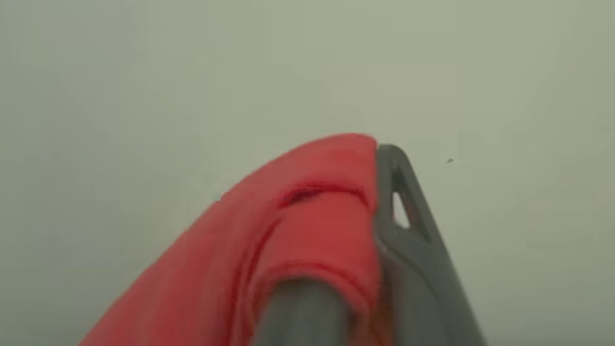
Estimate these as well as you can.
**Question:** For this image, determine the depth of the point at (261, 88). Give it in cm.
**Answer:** ~40.7 cm.

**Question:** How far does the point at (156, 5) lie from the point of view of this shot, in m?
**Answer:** ~0.365 m.

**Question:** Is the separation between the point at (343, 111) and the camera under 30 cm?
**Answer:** Nope.

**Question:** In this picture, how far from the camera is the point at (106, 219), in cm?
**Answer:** ~45.4 cm.

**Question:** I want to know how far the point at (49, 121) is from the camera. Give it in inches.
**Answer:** ~15.8 in.

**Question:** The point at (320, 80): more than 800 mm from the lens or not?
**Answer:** Nope.

